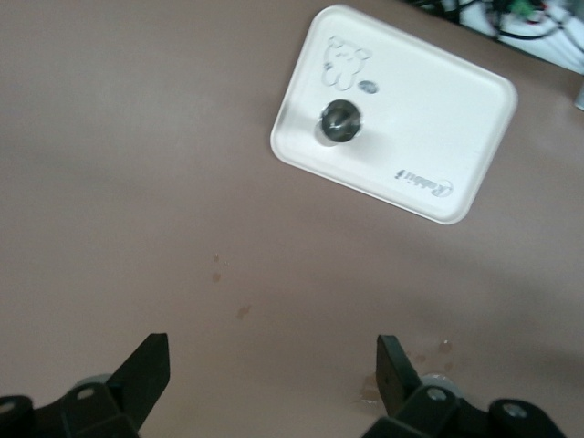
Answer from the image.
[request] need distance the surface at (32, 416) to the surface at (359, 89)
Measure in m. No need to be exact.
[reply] 0.49 m.
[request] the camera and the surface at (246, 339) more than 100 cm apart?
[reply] Nope.
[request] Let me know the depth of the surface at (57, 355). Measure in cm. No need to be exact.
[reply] 54 cm.
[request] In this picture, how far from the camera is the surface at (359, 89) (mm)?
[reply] 497 mm.
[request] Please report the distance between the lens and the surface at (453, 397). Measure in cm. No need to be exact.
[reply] 10 cm.
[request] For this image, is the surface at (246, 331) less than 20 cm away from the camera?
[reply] Nope.
